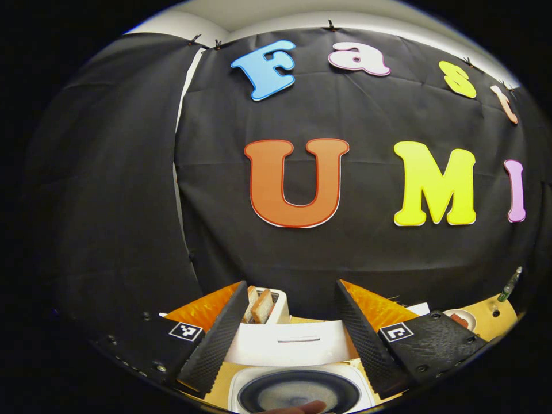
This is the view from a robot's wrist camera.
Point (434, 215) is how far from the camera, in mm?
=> 387 mm
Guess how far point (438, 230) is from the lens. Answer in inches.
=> 15.1 in
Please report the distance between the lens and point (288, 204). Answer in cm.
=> 50.8 cm
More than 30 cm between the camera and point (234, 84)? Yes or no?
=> yes
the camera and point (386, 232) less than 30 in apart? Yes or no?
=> yes
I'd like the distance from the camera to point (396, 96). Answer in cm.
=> 38.1 cm
